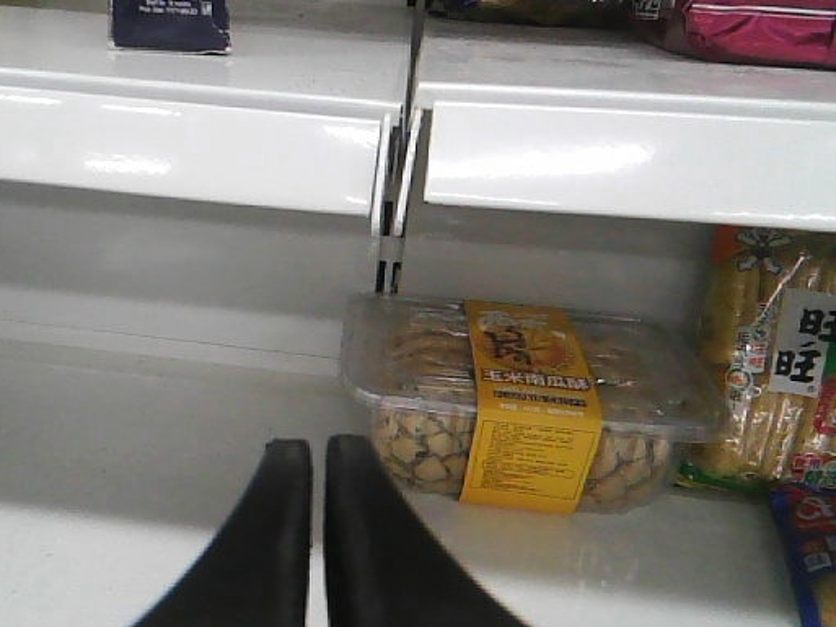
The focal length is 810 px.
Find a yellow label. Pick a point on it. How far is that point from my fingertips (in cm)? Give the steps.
Where the fingertips would meet: at (314, 495), depth ≈ 12.0 cm
Yellow label: at (527, 404), depth ≈ 48.2 cm
Forward = object depth − fingertip depth = 48.2 − 12.0 = 36.2 cm
Right of the fingertips ≈ 12.7 cm
Down from the fingertips ≈ 3.6 cm
Straight-line distance = √(forward² + right² + down²) = √(36.2² + 12.7² + 3.6²) = 38.5 cm
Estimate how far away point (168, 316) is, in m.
0.67
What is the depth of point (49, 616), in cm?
43.6
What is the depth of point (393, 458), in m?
0.53
